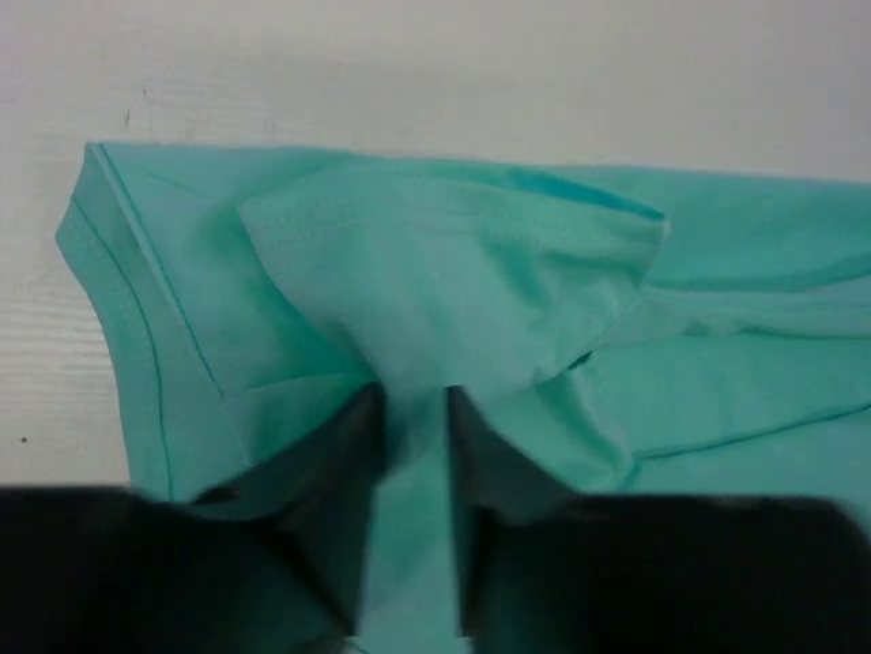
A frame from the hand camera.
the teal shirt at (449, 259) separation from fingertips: 5.4 cm
